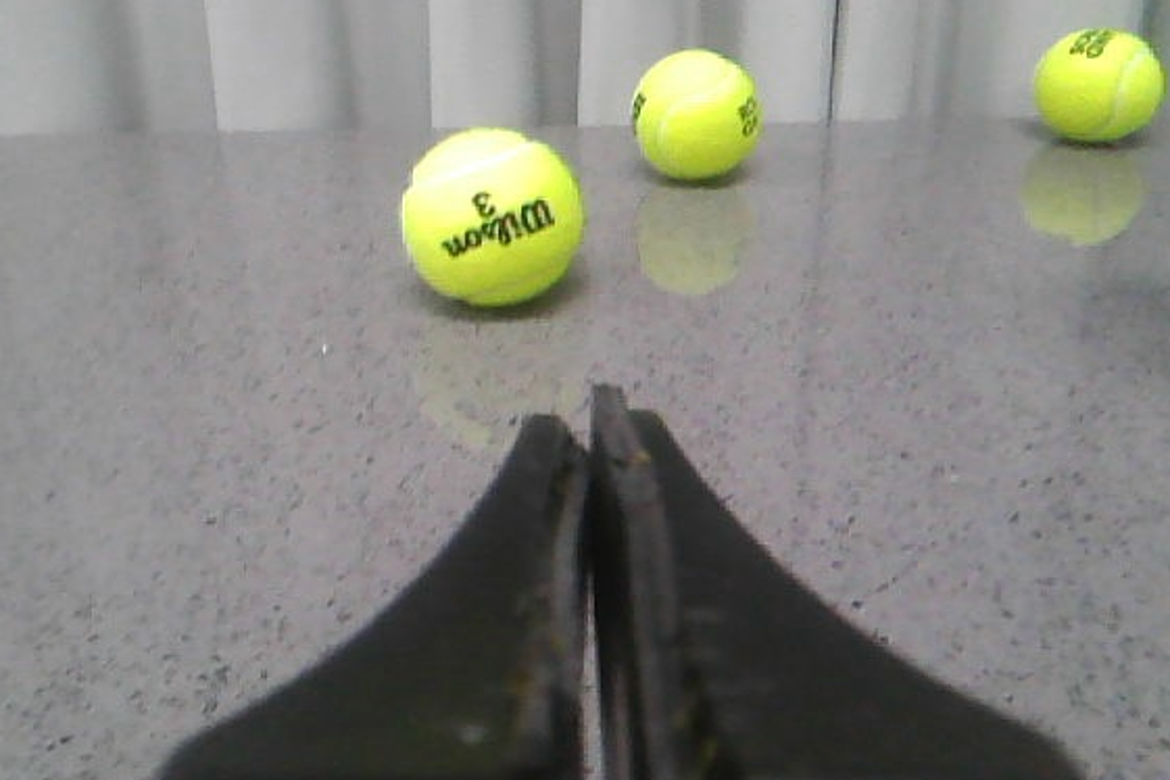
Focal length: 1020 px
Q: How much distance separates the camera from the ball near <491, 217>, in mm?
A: 373 mm
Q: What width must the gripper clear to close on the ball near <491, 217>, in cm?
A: 7.0 cm
